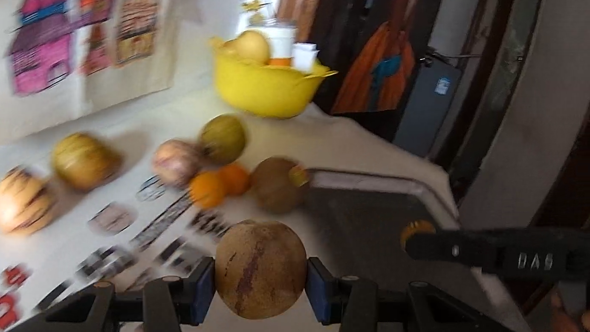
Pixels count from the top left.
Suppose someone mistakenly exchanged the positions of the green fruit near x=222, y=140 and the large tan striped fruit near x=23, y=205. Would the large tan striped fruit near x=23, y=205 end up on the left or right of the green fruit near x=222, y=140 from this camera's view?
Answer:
right
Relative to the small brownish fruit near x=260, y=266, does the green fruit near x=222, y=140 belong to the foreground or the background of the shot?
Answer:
the background
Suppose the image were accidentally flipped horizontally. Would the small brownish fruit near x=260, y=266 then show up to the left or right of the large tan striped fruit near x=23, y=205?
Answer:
left
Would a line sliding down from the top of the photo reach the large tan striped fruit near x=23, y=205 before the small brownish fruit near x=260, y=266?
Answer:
yes
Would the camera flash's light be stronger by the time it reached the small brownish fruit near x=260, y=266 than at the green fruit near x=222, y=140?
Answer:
yes
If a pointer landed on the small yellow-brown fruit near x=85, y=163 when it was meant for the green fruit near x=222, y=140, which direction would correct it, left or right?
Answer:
right
